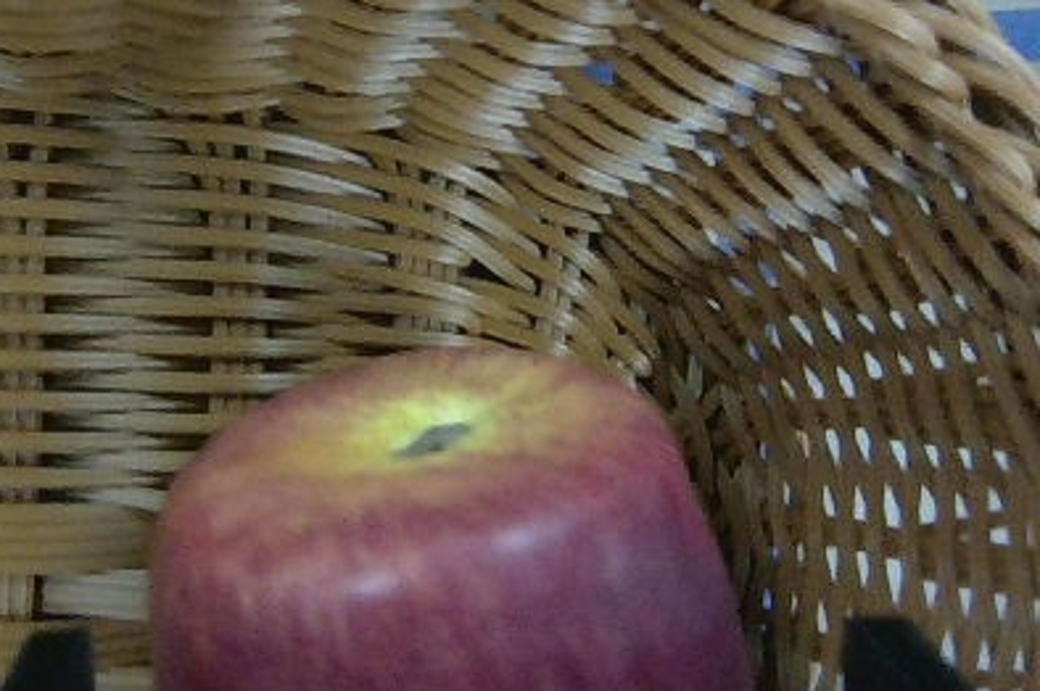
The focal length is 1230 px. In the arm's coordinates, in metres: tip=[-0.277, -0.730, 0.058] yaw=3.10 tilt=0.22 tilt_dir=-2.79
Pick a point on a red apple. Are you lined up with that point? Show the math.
Red apple: at (442, 589)
Going straight down, the gripper lands at: (460, 650)
Gap right in the image ≈ -0.007 m
Gap up in the image ≈ 0.015 m
Image right, in the arm's axes = (cos(yaw), sin(yaw)) = (cos(3.10), sin(3.10)) = (-0.999, 0.042)
Image up, in the arm's axes = (-sin(yaw), cos(yaw)) = (-0.042, -0.999)
Move = gap right · image right + gap up · image up = -0.007 · (-0.999, 0.042) + 0.015 · (-0.042, -0.999) = (0.006, -0.015) m
New position = tip + move = (-0.277, -0.730) + (0.006, -0.015) = (-0.271, -0.745) m
Length of the move = √(0.006² + (-0.015)²) = 0.016 m
Lined up (within 0.02 m)? 0.016 < 0.02, so yes
